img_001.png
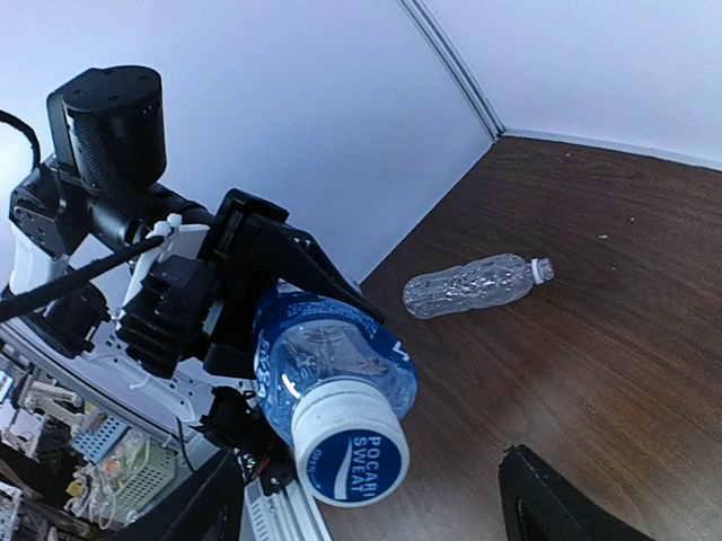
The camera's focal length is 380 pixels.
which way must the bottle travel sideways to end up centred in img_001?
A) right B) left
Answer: B
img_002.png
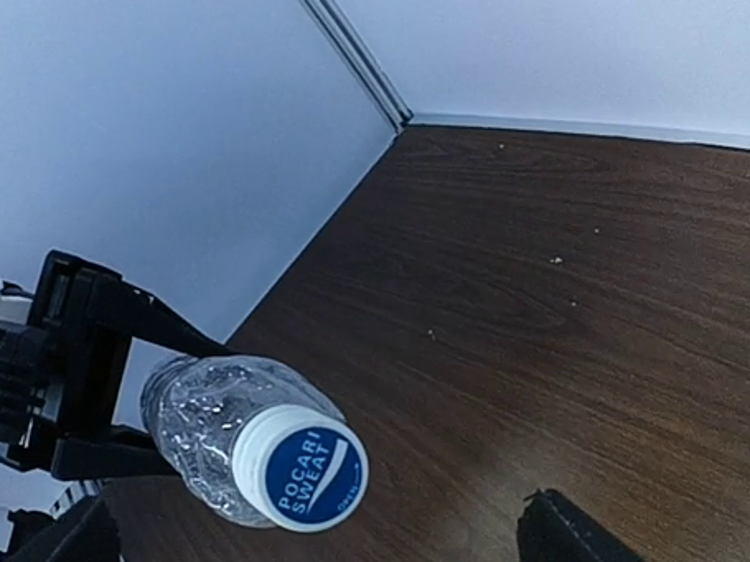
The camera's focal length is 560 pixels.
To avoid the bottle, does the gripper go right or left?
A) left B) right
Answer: B
